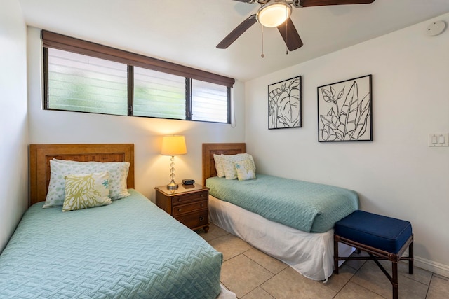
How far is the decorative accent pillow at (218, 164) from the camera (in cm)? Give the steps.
Opposite edges: (217, 154), (220, 177)
Actual size: about 37.5 cm
Apparent size = sqrt((220 - 217)^2 + (177 - 154)^2) = 23 px
Focal length: about 200 px
Depth = focal length * actual size / apparent size = 200 * 37.5 / 23 = 326.1 cm
